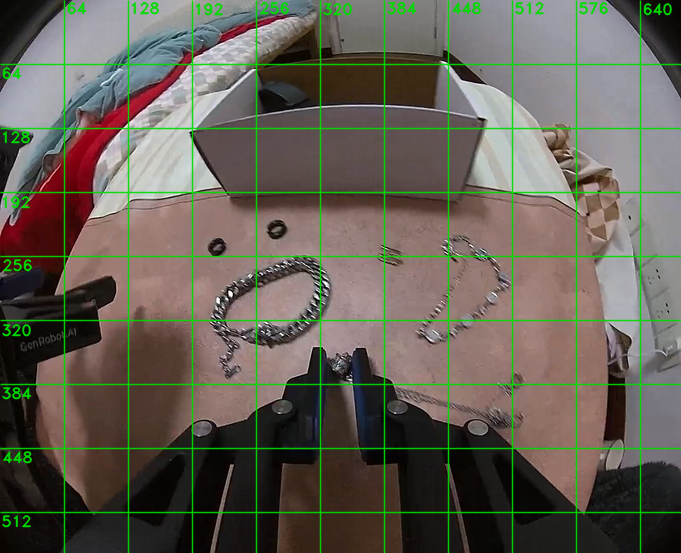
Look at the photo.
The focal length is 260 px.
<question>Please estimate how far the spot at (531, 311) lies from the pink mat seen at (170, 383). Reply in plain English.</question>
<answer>The Euclidean distance from the spot at (531, 311) to the pink mat seen at (170, 383) measures 9.0 inches.</answer>
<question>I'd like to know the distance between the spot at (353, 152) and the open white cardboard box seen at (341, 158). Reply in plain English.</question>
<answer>Going straight from the spot at (353, 152) to the open white cardboard box seen at (341, 158) covers 0.4 inches.</answer>
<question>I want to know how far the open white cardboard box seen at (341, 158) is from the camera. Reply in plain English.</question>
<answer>The distance from the camera to the open white cardboard box seen at (341, 158) is 5.9 inches.</answer>
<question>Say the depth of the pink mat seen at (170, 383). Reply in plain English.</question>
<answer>The depth of the pink mat seen at (170, 383) is 5.3 inches.</answer>
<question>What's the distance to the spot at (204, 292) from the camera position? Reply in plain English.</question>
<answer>The distance between the lens and the spot at (204, 292) is 6.3 inches.</answer>
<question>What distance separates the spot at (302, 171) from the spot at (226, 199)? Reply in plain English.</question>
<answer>The straight-line distance between the spot at (302, 171) and the spot at (226, 199) is 3.0 inches.</answer>
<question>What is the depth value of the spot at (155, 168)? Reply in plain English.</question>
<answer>The photo places the spot at (155, 168) at a depth of 9.6 inches.</answer>
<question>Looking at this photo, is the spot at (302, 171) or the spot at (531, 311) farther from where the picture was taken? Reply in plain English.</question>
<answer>Comparing the spot at (302, 171) with the spot at (531, 311), the object at greater depth is the spot at (302, 171).</answer>
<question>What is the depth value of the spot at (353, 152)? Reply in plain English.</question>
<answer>From the viewpoint of this photo, the spot at (353, 152) is 5.7 inches away.</answer>
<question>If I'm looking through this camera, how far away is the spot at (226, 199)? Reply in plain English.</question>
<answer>The range from the camera to the spot at (226, 199) is 7.6 inches.</answer>
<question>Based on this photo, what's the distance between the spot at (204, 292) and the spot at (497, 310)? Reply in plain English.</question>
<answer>distance from the spot at (204, 292) to the spot at (497, 310) is roughly 7.3 inches</answer>
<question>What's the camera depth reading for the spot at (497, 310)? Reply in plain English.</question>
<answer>From the viewpoint of this photo, the spot at (497, 310) is 5.2 inches away.</answer>
